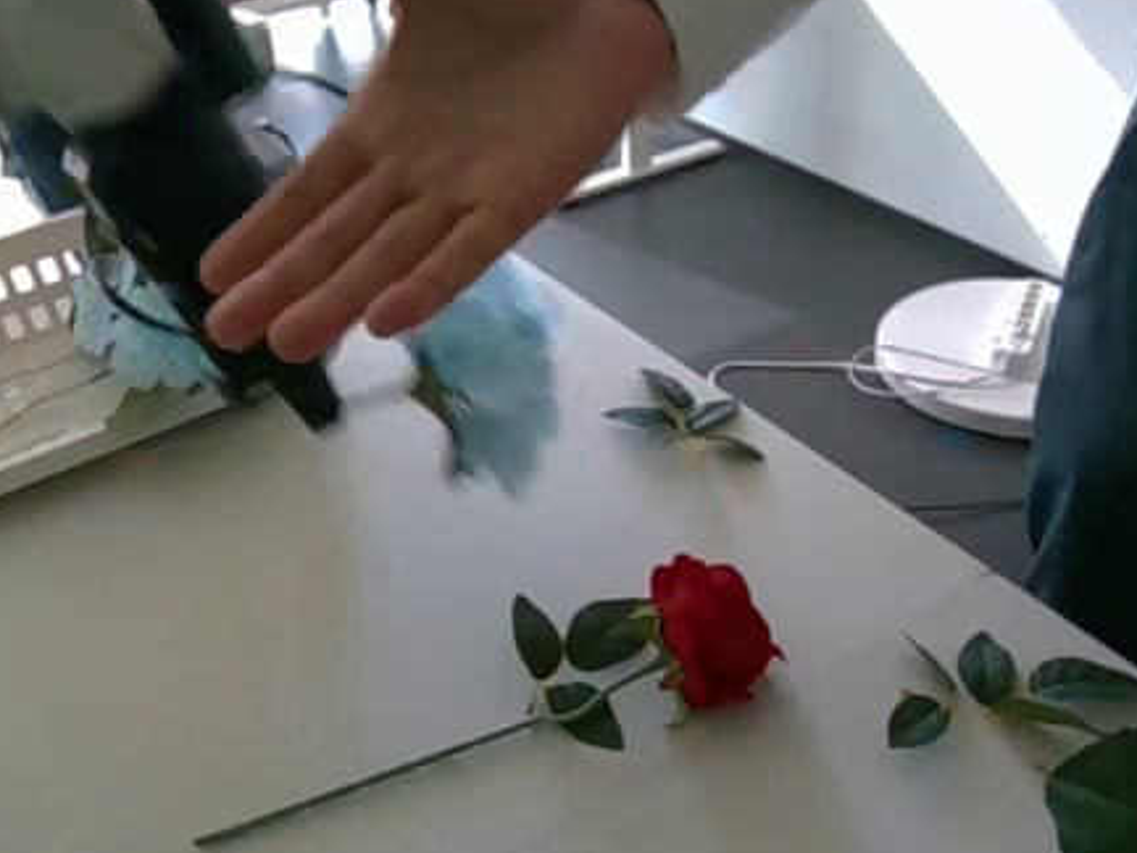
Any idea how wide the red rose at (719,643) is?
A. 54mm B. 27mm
A
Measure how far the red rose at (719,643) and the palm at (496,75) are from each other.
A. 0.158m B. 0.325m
B
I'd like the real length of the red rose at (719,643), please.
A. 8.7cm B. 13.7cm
A
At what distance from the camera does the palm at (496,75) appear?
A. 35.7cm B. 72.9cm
A
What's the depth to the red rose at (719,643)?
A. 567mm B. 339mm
A
